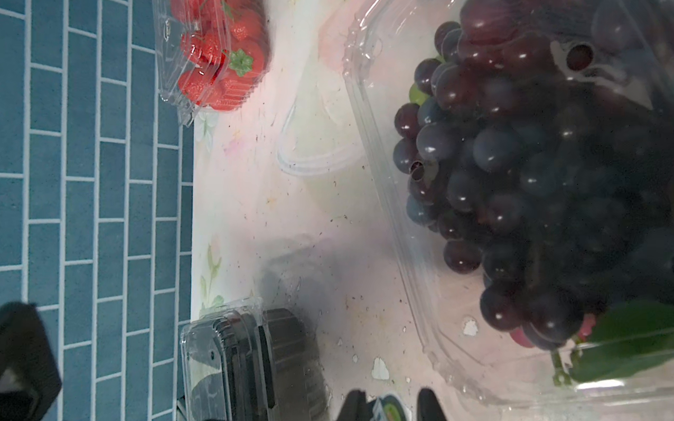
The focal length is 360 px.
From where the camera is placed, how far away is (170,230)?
0.704 metres

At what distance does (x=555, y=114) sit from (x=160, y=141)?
2.281 feet

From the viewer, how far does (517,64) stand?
0.130m

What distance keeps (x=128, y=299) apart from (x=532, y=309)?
704 mm

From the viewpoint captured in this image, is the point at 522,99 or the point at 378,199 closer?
the point at 522,99

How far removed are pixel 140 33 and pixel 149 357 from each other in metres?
0.535

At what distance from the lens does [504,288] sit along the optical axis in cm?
13.5

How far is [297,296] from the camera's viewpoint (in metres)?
0.400

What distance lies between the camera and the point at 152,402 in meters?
0.706

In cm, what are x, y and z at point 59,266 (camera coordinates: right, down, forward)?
(-42.4, 8.0, 61.6)

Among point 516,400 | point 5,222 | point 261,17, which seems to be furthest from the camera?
point 5,222

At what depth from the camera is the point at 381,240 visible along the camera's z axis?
297 millimetres

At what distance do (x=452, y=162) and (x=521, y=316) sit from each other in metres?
0.065

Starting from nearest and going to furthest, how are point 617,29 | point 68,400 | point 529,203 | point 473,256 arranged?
point 617,29 < point 529,203 < point 473,256 < point 68,400

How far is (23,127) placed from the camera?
58.1 cm

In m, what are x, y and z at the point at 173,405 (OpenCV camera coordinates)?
(-0.302, 0.343, 0.728)

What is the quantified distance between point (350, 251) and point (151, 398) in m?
0.583

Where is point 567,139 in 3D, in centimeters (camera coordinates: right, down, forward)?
(8.0, -2.3, 11.3)

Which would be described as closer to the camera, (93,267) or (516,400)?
(516,400)

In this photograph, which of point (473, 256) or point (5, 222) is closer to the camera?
point (473, 256)

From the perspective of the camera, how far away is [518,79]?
0.130 m

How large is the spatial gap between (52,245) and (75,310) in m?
0.103

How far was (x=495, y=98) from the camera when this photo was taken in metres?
0.137
